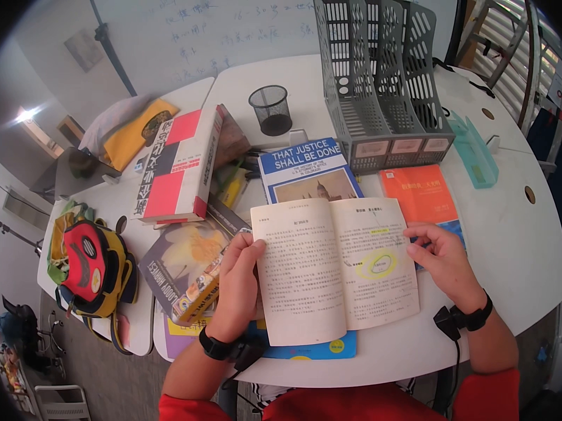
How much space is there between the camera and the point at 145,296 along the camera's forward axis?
0.391 metres

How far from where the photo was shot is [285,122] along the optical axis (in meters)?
0.503

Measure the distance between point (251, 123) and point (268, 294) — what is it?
43.0 centimetres

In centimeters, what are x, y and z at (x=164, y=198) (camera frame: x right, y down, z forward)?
(-21.7, -2.3, 35.8)

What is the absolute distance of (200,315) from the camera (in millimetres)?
337

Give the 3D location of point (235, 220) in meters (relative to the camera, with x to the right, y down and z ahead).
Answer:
(-0.078, 0.017, 0.361)

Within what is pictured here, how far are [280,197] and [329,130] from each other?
229 mm

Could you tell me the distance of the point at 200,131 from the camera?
1.360 ft

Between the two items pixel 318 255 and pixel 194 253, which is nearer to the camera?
pixel 318 255

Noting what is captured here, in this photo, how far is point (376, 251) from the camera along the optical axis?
0.308 m

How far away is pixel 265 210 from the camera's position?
0.307 meters

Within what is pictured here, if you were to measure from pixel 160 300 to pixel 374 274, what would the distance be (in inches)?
14.17

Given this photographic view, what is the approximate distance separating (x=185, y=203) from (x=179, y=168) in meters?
0.091

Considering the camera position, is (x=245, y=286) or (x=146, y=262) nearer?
(x=245, y=286)

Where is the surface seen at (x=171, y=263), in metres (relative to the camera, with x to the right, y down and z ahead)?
(-0.197, 0.094, 0.344)

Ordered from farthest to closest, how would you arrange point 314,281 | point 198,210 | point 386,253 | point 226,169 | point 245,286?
point 226,169 > point 198,210 > point 386,253 > point 314,281 > point 245,286

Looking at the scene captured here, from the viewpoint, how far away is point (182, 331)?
341mm

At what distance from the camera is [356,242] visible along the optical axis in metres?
0.314

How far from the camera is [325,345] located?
28.9cm

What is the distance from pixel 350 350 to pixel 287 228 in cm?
22.1

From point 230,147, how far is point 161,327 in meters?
0.415

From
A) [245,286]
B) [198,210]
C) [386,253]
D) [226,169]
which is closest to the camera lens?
[245,286]

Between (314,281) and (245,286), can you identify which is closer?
(245,286)
